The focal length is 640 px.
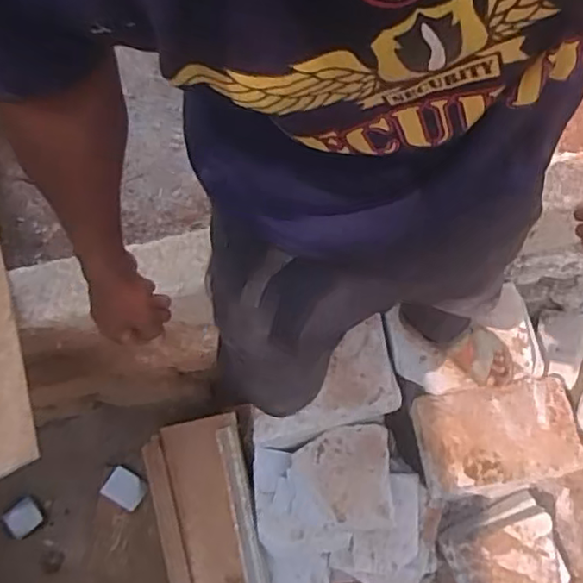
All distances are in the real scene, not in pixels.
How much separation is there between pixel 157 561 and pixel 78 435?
0.411 m

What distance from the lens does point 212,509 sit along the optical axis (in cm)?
160.0

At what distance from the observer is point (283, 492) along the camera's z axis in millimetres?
1496

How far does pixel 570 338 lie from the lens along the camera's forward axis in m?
1.760

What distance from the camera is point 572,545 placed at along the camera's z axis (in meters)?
1.682

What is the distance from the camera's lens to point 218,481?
1.631 meters

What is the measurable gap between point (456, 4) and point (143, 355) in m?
1.354

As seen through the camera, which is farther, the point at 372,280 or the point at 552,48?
the point at 372,280

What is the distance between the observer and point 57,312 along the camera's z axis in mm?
1293

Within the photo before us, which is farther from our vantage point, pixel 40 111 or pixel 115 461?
pixel 115 461

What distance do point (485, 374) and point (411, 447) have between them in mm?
352

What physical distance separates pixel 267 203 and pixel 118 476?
59.22 inches

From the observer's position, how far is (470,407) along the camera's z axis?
144.2 cm

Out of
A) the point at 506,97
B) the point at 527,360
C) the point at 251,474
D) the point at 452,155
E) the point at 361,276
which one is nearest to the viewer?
the point at 506,97

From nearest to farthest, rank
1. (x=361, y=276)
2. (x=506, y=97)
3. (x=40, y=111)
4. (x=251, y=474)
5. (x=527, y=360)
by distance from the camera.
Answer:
(x=506, y=97), (x=40, y=111), (x=361, y=276), (x=527, y=360), (x=251, y=474)

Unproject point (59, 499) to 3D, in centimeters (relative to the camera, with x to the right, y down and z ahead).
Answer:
(-60.1, 53.5, 183.3)

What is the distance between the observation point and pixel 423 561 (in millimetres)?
1519

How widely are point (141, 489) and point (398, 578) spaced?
729mm

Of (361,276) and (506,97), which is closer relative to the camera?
(506,97)

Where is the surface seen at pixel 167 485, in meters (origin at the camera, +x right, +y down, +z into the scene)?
(-0.287, 0.451, 1.633)

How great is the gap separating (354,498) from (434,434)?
0.703 ft

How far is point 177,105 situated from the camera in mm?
1543

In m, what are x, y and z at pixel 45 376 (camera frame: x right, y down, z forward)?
(-0.543, 0.179, 1.522)
